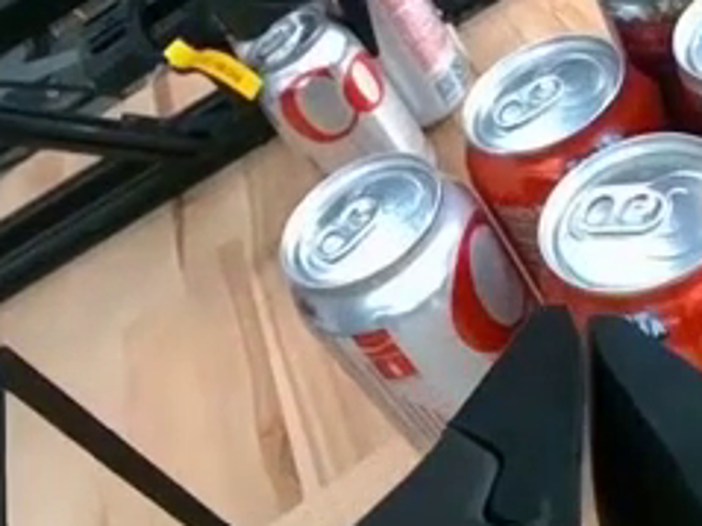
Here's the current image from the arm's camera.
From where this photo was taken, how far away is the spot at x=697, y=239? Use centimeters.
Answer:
Approx. 22.0 centimeters.
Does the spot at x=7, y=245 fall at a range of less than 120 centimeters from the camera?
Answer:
Yes.
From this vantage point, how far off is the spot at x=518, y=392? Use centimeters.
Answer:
Approx. 8.1 centimeters.
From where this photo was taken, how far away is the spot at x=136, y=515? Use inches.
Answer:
Approx. 20.0 inches.
